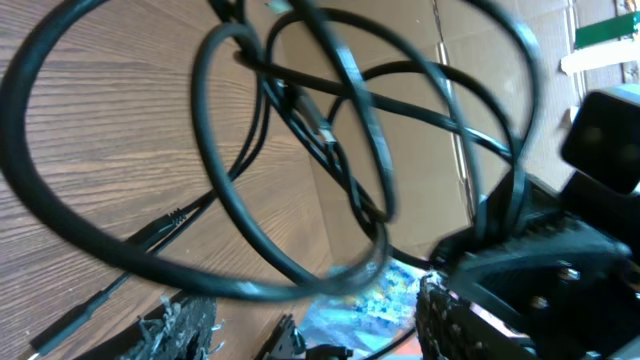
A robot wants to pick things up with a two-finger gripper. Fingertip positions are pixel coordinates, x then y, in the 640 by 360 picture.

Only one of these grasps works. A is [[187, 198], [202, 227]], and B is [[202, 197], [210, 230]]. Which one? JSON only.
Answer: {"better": "A", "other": "slips"}

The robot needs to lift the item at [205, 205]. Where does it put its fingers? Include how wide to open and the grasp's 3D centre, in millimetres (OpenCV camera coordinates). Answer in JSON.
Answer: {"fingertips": [[191, 203], [200, 221]], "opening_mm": 31, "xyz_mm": [-183, 47, 475]}

